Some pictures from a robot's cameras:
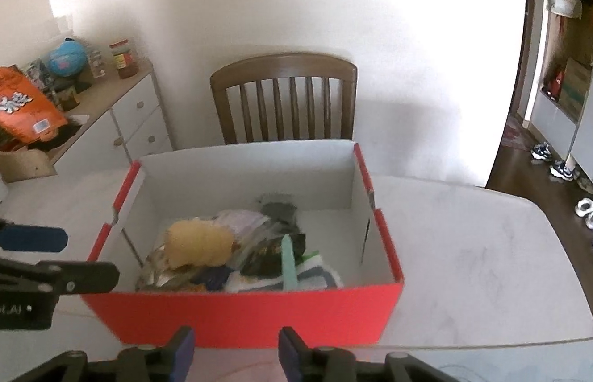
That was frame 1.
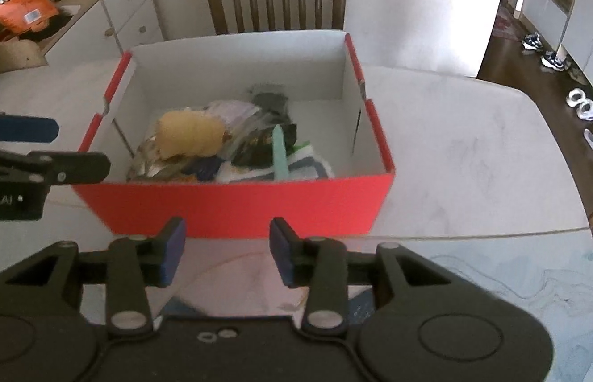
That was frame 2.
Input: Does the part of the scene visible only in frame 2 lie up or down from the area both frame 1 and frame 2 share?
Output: down
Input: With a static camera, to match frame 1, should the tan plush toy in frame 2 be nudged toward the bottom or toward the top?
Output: toward the bottom
